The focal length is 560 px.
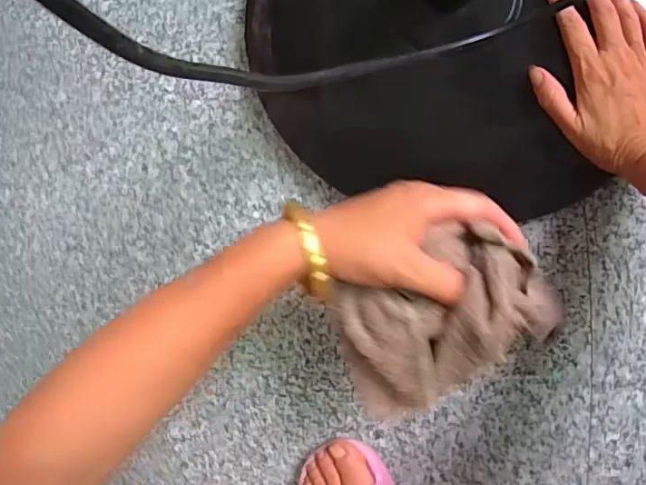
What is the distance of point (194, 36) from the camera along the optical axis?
540 mm

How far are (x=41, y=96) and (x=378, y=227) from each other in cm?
53.3

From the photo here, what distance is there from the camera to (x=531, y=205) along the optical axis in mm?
469

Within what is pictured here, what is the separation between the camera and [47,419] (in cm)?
25.6

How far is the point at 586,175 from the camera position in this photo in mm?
447

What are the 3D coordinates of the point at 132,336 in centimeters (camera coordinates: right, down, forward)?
(-10.3, 4.8, 28.6)

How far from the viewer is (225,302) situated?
30.0 centimetres

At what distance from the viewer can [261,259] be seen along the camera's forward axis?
0.309 meters

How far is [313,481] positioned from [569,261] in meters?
0.297

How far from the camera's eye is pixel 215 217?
1.751 ft

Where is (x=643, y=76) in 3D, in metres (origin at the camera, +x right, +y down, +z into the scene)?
(0.222, -0.126, 0.336)

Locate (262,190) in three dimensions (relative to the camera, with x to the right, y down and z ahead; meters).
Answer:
(-0.056, -0.049, 0.516)

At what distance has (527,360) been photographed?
432 mm

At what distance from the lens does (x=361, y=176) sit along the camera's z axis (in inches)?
19.15
